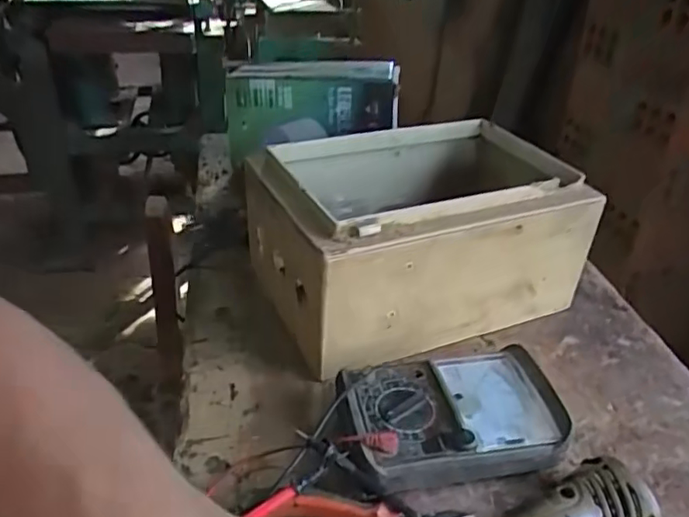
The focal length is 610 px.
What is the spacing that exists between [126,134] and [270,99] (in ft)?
3.729

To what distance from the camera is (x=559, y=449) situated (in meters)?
0.441

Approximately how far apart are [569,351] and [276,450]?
1.033 ft

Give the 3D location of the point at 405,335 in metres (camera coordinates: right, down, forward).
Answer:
(0.056, 0.071, 0.561)

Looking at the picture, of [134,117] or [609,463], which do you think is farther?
[134,117]

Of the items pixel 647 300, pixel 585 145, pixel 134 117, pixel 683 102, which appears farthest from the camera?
pixel 134 117

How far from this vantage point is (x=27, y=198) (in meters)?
1.982

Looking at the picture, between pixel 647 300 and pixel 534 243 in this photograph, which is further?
pixel 647 300

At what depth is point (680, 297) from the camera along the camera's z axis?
4.423 feet

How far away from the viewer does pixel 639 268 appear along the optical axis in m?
1.340

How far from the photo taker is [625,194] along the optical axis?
1.331m

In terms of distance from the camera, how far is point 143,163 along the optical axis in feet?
8.128

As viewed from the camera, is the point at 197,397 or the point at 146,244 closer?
the point at 197,397

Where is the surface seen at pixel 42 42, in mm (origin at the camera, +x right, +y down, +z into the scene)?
(-808, -578, 1626)

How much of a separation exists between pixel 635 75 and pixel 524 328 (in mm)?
942

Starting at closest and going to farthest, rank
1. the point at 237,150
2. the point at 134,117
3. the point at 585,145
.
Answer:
the point at 237,150 < the point at 585,145 < the point at 134,117

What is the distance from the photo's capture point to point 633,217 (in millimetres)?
1315

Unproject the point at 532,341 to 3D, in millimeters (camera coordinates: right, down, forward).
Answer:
(189, 83, 613)

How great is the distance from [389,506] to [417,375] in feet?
0.376

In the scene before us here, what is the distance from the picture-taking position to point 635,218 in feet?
4.294

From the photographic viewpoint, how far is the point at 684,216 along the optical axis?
1.283m

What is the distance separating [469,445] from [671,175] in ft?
3.462

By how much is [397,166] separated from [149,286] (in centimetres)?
129.6
